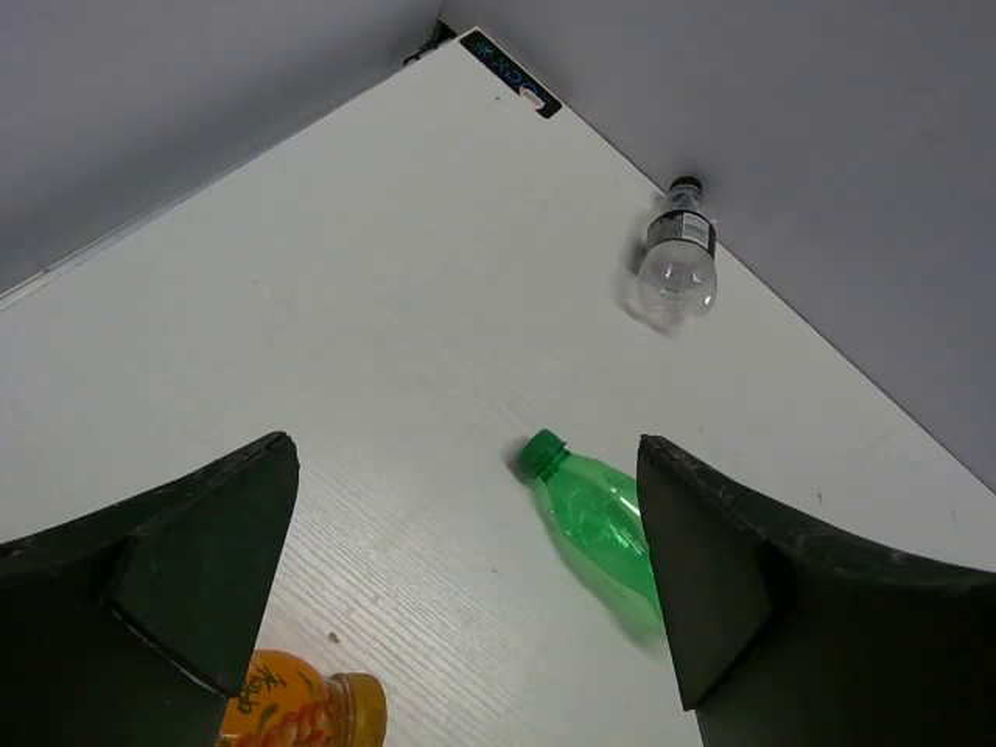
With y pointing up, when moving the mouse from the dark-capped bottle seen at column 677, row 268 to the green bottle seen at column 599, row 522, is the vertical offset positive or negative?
Negative
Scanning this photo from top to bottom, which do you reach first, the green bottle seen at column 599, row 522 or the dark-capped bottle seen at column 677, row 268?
The dark-capped bottle
